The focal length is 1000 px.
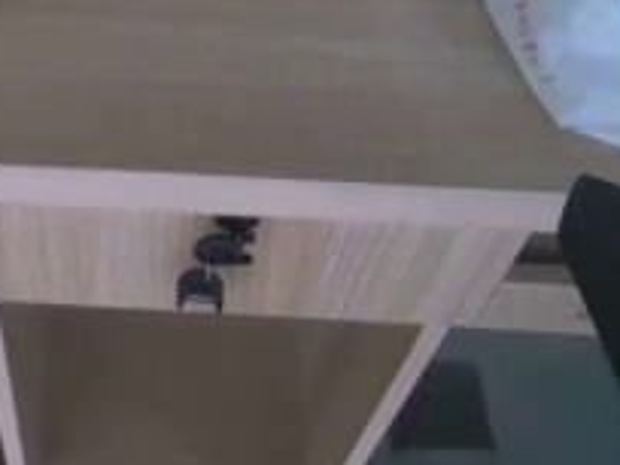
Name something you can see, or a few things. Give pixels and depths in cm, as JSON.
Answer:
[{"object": "drawer handle", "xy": [214, 253], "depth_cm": 48.7}]

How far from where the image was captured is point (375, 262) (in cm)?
54.2

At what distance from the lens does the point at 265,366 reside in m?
1.06

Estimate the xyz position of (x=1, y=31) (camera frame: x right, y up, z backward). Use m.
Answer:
(-0.149, 0.098, -0.478)

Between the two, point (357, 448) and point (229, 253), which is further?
point (357, 448)

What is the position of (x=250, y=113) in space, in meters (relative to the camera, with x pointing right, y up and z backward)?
(-0.028, 0.054, -0.473)

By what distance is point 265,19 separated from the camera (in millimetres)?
510

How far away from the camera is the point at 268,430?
3.355 feet

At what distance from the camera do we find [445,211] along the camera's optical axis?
476 mm

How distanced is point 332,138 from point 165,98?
78 mm

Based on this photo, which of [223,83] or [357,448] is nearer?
[223,83]

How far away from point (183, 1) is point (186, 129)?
0.274 feet

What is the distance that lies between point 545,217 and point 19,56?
252 millimetres

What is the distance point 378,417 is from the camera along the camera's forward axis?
75.3cm

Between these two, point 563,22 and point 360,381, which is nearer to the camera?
point 563,22

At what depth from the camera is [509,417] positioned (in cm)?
122.8

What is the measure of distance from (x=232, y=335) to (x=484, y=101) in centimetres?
62.2

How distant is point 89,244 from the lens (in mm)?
508
